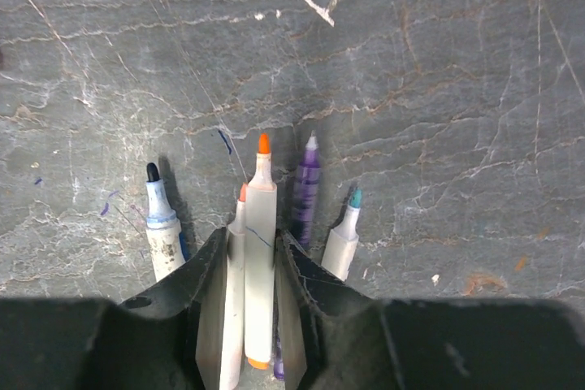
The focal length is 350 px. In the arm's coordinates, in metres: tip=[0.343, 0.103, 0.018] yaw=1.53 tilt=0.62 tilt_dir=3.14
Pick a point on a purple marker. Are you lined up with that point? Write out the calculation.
Purple marker: at (306, 192)
Spot straight below the gripper: (252, 235)
Offset right in the picture ≈ 0.023 m
Offset up in the picture ≈ 0.019 m
Picture right, in the arm's axes = (cos(yaw), sin(yaw)) = (cos(1.53), sin(1.53)) = (0.041, 0.999)
Picture up, in the arm's axes = (-sin(yaw), cos(yaw)) = (-0.999, 0.041)
Move = offset right · picture right + offset up · picture up = 0.023 · (0.041, 0.999) + 0.019 · (-0.999, 0.041) = (-0.018, 0.024) m
Target = tip + move = (0.343, 0.103) + (-0.018, 0.024) = (0.325, 0.127) m
Length of the move = √((-0.018)² + 0.024²) = 0.030 m
Lined up (within 0.02 m)? 0.030 ≥ 0.02, so no
